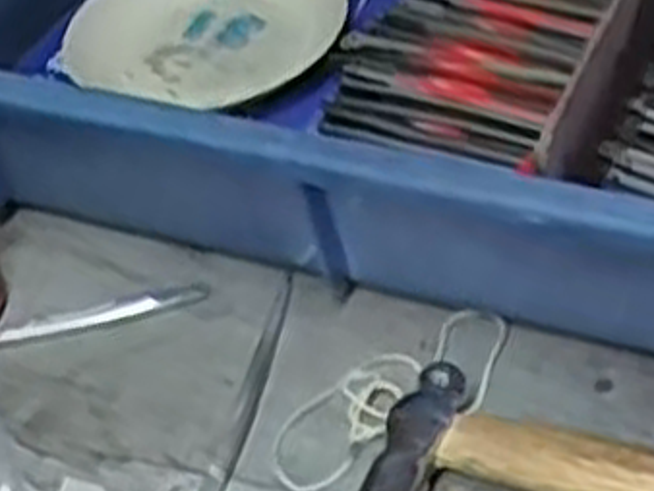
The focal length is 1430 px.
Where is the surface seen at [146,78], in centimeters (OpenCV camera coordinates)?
(-7.7, -7.2, 62.6)

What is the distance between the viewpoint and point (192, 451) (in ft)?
1.583

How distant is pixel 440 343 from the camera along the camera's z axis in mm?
489

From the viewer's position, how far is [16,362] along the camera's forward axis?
52.1 cm

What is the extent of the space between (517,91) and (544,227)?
132 millimetres

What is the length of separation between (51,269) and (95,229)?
0.074 feet

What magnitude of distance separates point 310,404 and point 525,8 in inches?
7.83

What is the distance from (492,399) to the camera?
471 millimetres

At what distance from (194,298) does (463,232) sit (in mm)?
123

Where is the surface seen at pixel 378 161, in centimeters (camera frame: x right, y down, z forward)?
(1.6, -2.6, 44.5)

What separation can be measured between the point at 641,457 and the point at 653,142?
10.9 centimetres

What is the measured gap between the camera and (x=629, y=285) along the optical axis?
44.2 cm

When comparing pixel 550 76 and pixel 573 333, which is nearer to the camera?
pixel 573 333

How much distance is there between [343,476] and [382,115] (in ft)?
0.492

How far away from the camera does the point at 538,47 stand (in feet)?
1.869

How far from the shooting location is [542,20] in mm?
579

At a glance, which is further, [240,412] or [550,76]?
[550,76]

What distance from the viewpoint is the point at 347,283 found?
51.9 centimetres

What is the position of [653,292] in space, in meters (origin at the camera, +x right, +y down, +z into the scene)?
(0.102, 0.015, 0.439)

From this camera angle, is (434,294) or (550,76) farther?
(550,76)

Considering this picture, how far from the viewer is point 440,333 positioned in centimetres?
49.5
